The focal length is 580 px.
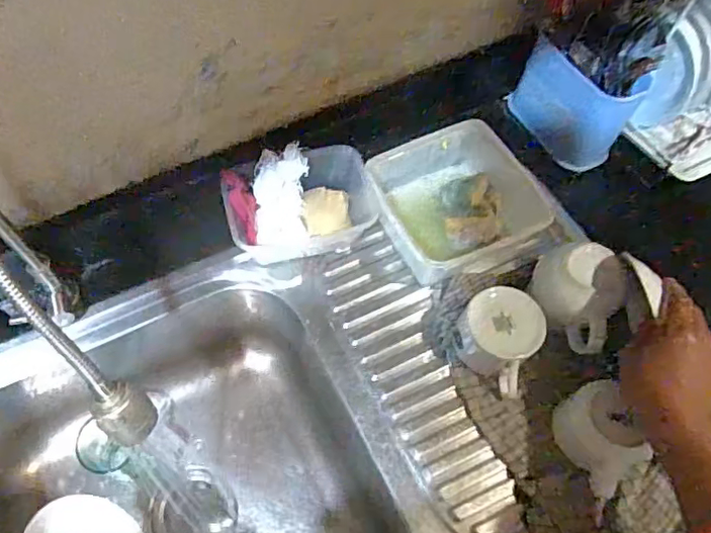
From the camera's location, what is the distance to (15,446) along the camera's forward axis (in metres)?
0.715

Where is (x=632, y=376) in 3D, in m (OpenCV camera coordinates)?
(0.257, 0.105, 0.594)

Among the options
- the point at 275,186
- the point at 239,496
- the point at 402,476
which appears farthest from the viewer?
the point at 239,496

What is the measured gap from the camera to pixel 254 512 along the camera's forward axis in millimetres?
771

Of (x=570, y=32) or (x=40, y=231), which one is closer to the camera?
(x=40, y=231)

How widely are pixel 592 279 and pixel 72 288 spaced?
592 millimetres

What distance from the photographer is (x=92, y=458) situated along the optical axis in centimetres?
74.3

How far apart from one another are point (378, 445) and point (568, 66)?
1.692 feet

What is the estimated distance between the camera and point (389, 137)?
799 millimetres

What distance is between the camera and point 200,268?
71.8cm

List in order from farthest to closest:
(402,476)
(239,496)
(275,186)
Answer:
(239,496) > (275,186) > (402,476)

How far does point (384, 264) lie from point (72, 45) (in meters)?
0.429

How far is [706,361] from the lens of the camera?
1.800 ft

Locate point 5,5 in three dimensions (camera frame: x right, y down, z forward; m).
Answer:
(-0.290, -0.217, 0.452)

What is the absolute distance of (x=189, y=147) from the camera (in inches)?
26.20

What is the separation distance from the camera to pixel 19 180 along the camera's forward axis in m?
0.584

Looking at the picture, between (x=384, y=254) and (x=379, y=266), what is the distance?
0.059 ft

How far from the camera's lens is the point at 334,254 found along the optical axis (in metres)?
0.747

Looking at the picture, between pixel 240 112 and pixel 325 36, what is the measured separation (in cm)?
12.6

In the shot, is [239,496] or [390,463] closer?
[390,463]

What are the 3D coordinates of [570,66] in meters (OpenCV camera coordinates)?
(0.259, -0.245, 0.772)

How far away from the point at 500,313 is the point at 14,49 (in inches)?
21.16

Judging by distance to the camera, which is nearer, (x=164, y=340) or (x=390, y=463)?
(x=390, y=463)
